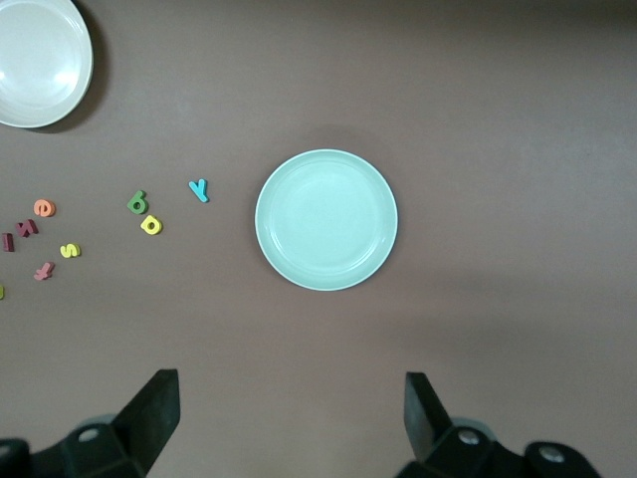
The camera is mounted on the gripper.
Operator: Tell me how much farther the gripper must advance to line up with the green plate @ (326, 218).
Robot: ~40.2 centimetres
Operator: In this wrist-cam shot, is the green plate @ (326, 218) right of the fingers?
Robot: Yes
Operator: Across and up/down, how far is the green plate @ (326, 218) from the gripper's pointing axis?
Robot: 2.3 centimetres right / 4.5 centimetres up
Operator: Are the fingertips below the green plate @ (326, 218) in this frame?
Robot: Yes
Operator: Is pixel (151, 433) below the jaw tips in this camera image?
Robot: Yes
